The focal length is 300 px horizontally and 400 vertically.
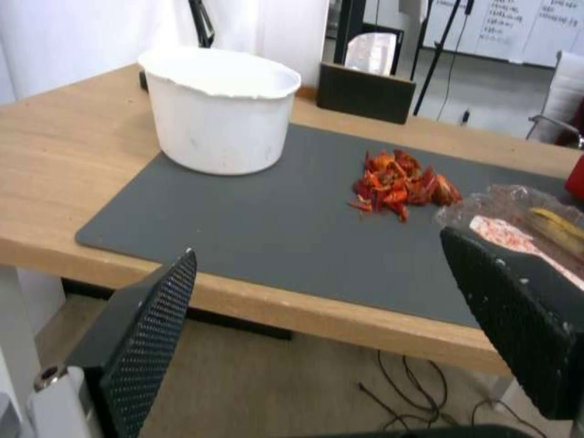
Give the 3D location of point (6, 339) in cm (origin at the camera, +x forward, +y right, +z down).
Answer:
(40.5, -39.7, 12.4)

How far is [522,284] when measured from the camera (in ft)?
0.253

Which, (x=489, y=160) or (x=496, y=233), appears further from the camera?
(x=489, y=160)

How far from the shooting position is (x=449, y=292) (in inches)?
11.43

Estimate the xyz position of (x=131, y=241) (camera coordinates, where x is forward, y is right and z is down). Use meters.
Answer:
(0.276, -0.151, 0.015)

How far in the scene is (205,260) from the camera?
0.904 feet

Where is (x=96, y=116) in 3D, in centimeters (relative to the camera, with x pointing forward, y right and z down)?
(48.7, -32.6, -13.1)

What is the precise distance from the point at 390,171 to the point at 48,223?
1.358 ft

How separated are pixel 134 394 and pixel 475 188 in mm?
549

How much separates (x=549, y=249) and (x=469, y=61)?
2.868 m

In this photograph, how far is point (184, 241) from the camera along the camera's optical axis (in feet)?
0.943

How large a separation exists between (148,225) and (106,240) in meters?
0.039

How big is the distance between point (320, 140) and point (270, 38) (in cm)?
32.2

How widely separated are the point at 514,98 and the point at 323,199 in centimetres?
320.5

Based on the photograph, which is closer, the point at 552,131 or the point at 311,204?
the point at 311,204

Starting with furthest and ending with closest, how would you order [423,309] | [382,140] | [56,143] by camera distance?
[382,140] → [56,143] → [423,309]

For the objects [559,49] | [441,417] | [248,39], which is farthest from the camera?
[559,49]

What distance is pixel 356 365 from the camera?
3.856 feet

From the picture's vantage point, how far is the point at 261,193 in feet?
1.240

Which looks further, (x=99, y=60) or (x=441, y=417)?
(x=441, y=417)

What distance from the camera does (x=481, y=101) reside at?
2769 millimetres

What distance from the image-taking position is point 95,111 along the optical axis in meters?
0.503

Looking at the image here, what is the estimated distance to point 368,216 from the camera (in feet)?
1.223
